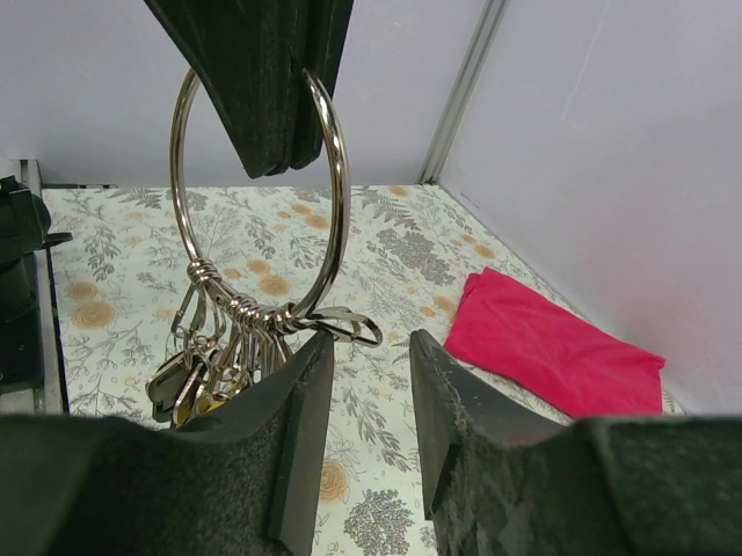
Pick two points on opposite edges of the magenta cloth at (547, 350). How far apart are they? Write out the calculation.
Real span: about 29.4 cm
Edge pixels: (459, 305), (661, 409)
Span in pixels = sqrt((661 - 459)^2 + (409 - 305)^2) = 227 px
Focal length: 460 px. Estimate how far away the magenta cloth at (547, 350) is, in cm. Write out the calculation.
Distance from the camera = focal length * real span / span in pixels = 460 * 29.4 / 227 = 59.6 cm
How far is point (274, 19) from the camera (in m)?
0.10
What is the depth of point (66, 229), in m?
0.55
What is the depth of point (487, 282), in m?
0.69
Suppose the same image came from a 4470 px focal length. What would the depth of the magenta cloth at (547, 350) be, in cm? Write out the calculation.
Distance from the camera = focal length * real span / span in pixels = 4470 * 29.4 / 227 = 578.9 cm
